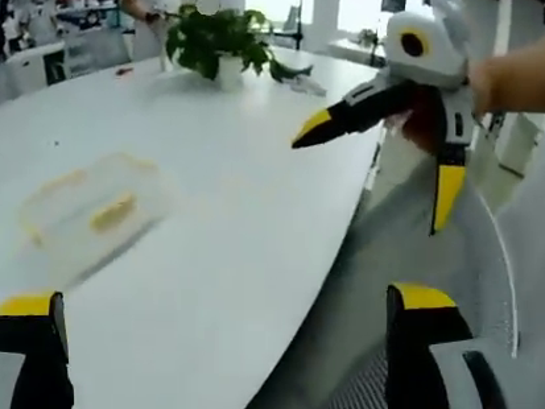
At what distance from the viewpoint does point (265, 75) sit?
1078 millimetres

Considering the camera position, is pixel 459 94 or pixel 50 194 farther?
pixel 50 194

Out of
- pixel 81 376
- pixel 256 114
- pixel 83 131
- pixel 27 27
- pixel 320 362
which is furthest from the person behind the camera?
pixel 27 27

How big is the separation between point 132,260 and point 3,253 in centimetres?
19.6

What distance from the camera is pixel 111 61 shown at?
192.6 centimetres

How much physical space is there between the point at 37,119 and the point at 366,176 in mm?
860

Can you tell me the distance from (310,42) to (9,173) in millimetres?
5628

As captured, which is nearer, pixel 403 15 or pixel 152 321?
pixel 403 15

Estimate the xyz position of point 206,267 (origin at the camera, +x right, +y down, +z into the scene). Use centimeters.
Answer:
(-7.5, 7.5, 31.7)

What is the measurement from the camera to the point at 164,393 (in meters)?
0.193

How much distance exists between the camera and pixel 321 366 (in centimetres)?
24.1

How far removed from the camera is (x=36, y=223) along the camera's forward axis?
11.63 inches

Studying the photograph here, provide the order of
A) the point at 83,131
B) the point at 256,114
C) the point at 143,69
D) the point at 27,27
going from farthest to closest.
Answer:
1. the point at 27,27
2. the point at 143,69
3. the point at 256,114
4. the point at 83,131

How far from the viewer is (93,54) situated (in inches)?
73.23

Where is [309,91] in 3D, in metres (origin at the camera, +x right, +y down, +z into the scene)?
(0.143, -0.400, 0.951)

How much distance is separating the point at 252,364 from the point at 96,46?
8.868 feet

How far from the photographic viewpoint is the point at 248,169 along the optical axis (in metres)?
0.493

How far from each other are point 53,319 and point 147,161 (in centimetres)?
44.5

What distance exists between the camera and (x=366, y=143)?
652 millimetres

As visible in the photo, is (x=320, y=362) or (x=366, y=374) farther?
(x=320, y=362)

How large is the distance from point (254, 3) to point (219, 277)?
601.6cm

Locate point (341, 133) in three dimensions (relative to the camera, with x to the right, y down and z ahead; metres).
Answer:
(0.071, -0.069, 0.274)

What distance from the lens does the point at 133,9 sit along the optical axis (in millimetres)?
1084
